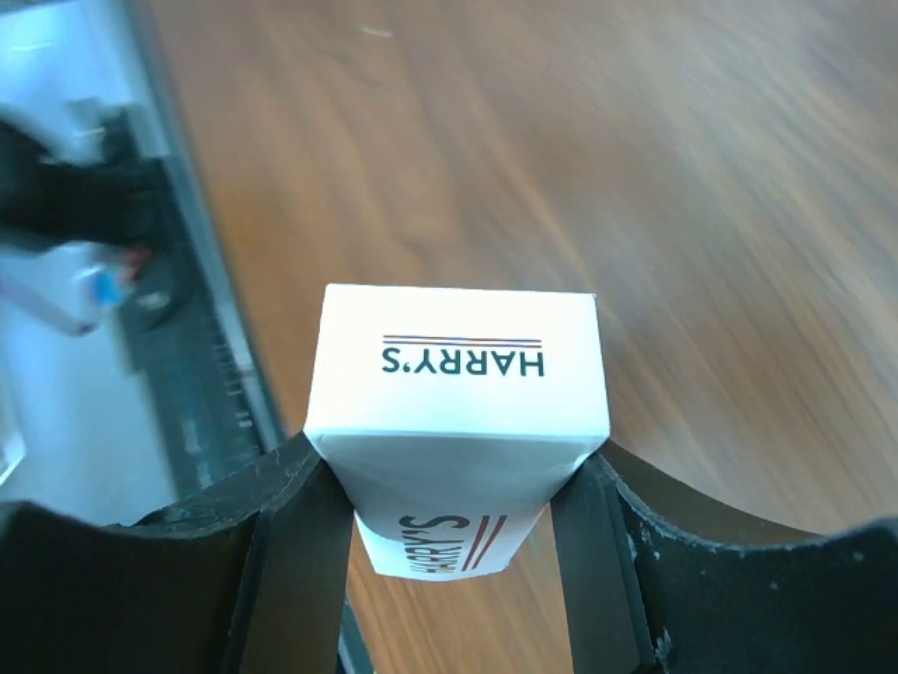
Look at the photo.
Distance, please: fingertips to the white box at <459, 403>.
2.0 inches.
